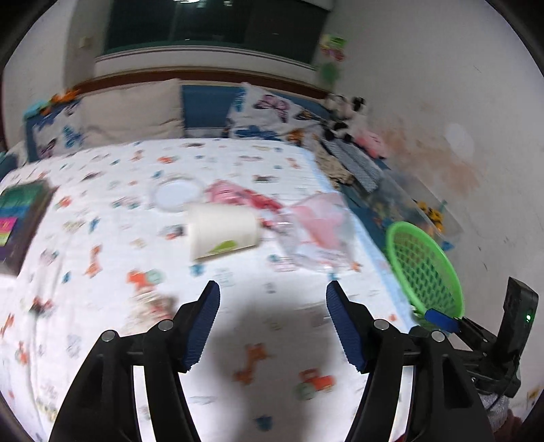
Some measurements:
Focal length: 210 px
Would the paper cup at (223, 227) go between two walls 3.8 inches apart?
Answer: Yes.
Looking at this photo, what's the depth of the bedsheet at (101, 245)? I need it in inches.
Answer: 9 inches.
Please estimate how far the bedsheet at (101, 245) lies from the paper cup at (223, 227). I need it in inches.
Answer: 7 inches.
